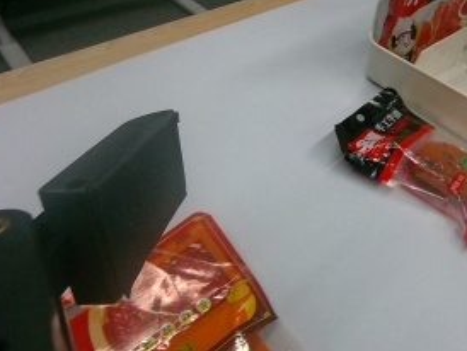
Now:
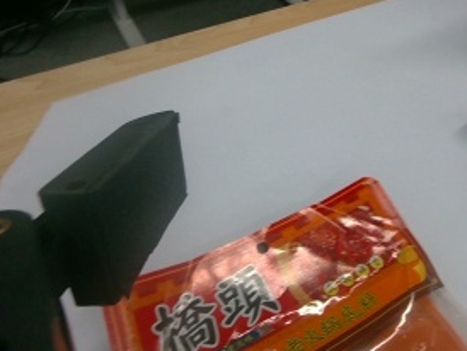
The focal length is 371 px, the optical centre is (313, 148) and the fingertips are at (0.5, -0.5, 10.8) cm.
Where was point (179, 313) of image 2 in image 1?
out of view
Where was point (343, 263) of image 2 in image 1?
[166, 311]
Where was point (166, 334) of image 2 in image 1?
out of view
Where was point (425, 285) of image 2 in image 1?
[253, 322]
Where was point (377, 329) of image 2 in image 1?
out of view
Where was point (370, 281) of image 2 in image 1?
[192, 328]
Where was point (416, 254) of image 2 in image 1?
[249, 289]
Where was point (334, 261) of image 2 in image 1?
[157, 310]
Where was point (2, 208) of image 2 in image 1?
out of view
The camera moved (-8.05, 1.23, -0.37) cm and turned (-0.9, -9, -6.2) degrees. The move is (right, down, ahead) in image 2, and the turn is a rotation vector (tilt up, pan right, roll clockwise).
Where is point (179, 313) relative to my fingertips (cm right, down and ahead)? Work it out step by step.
In image 1: out of view, so can't triangulate
Depth by eye: about 20.3 cm
Right of the camera = (x - centre x) * depth / focal length = (179 - 313) * 20.3 / 371 = -7.3 cm
Down from the camera = (y - centre y) * depth / focal length = (313 - 148) * 20.3 / 371 = 9.0 cm
From the fingertips = (right, down, depth) - fingertips = (-7.3, 9.0, 20.3) - (0.5, -0.5, 10.8) = (-7.8, 9.5, 9.5) cm
Would closing now pinch that exact spot? no
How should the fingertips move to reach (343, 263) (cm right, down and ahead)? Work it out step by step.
In image 1: (166, 311)
Lens distortion: small
With the camera's turn undone = (166, 311) rotated by (0.9, 9, 6.2) degrees = (215, 283)
Parallax in x = 215 - 343 = -128 px
Pixels from centre = 215 - 313 = -98 px
Depth = (focal length * move right - pixels from centre * move ahead) / parallax = (371 * (-8.05) - (-98) * (-0.37)) / (-128) = (-2986.55 - 36.26) / (-128) = -3022.81 / (-128) = 23.6 cm
Right of the camera = (x - centre x) * depth / focal length = (343 - 313) * 23.6 / 371 = 1.9 cm
Down from the camera = (y - centre y) * depth / focal length = (263 - 148) * 23.6 / 371 = 7.3 cm
From the fingertips = (right, down, depth) - fingertips = (1.9, 7.3, 23.6) - (0.5, -0.5, 10.8) = (1.4, 7.8, 12.8) cm
Would closing now pinch that exact spot? no
